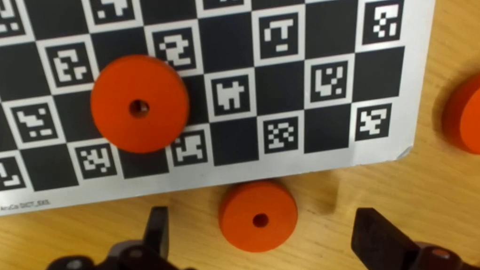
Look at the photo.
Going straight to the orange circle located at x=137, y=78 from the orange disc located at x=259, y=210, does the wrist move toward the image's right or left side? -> left
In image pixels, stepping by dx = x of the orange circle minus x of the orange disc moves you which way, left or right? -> left
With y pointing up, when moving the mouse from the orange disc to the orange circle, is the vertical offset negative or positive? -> positive
